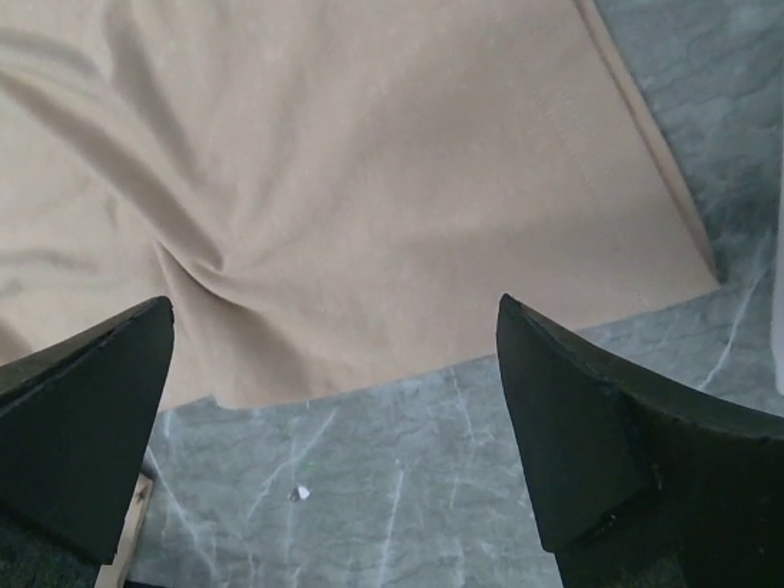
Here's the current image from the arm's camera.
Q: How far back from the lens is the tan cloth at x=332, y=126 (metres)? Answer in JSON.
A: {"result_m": 0.221}
